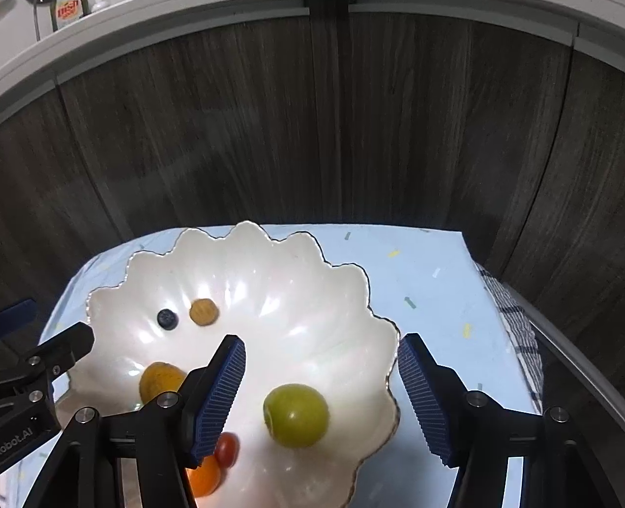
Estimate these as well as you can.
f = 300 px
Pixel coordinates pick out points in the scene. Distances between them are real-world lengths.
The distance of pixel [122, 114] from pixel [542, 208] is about 54.3 centimeters.
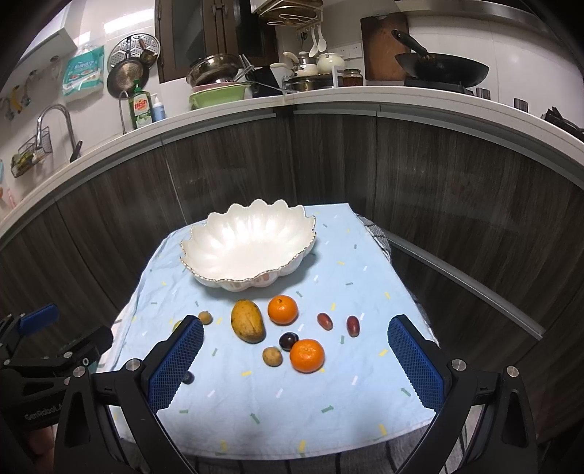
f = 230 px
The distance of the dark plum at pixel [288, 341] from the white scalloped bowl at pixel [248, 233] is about 31.8 centimeters.
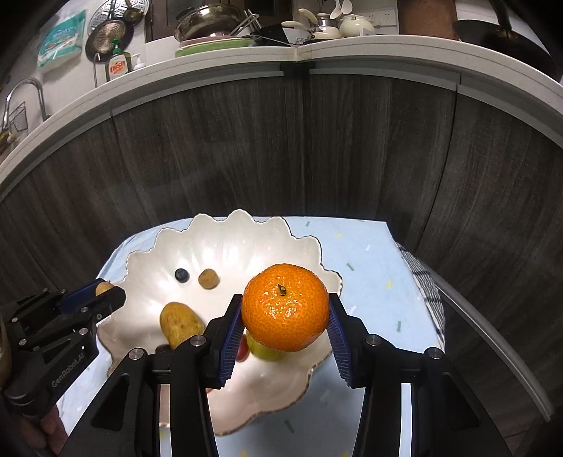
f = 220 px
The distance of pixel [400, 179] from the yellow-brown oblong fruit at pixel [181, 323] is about 39.4 centimeters.
